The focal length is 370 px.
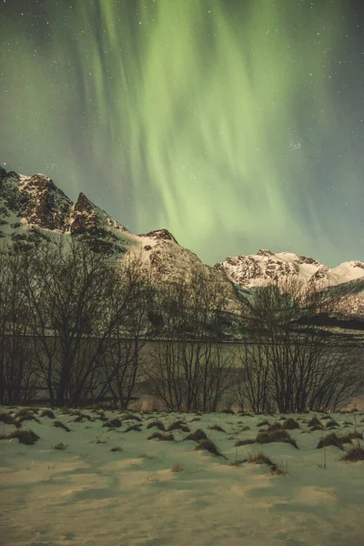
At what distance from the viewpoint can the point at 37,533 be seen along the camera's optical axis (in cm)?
236

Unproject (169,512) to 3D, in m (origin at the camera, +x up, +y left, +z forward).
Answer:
(-1.82, 0.09, 2.79)

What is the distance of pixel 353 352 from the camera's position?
88.8 ft

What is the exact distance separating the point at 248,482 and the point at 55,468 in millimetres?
2232

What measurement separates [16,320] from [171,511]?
21289mm

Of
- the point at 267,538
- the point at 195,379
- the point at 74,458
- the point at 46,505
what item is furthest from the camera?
the point at 195,379

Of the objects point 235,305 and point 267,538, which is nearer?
point 267,538

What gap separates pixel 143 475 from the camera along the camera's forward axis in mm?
4027

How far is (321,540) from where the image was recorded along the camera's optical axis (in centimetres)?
227

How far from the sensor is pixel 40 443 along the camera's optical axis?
570 centimetres

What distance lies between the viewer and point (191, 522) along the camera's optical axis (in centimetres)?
259

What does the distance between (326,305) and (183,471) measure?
72.8 feet

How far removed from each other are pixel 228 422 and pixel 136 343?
17.6 meters

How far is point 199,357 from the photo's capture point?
29.6 m

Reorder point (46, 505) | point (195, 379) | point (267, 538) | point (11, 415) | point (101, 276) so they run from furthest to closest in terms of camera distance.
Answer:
point (195, 379), point (101, 276), point (11, 415), point (46, 505), point (267, 538)

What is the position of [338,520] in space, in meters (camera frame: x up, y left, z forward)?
(-1.73, -1.09, 2.57)

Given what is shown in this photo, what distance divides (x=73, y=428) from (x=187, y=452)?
354 centimetres

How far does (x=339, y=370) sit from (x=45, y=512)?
27189mm

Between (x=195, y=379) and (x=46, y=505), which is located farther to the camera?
(x=195, y=379)

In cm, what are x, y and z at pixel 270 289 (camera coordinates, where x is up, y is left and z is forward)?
(-118, -623, 2584)

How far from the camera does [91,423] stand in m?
8.66

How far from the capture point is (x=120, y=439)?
6.68 metres

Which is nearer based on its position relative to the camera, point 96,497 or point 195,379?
point 96,497
